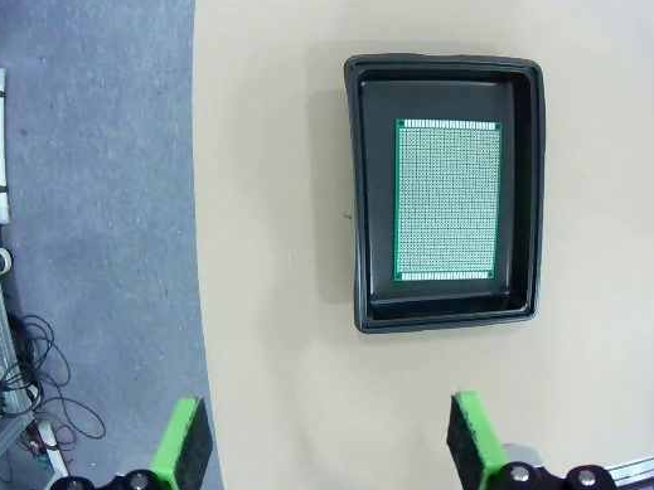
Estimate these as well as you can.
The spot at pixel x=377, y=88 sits 30.7 cm from the camera.
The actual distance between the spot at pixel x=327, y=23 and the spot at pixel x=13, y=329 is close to 153.0 cm.
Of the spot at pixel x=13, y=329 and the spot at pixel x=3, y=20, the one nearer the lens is the spot at pixel x=3, y=20.
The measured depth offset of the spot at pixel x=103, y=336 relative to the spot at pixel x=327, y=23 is 101.4 cm.
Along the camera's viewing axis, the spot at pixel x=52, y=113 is 114.4 cm out.
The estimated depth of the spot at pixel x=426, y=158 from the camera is 31.9 cm.
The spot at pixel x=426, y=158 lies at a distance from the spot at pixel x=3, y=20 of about 148.8 cm.
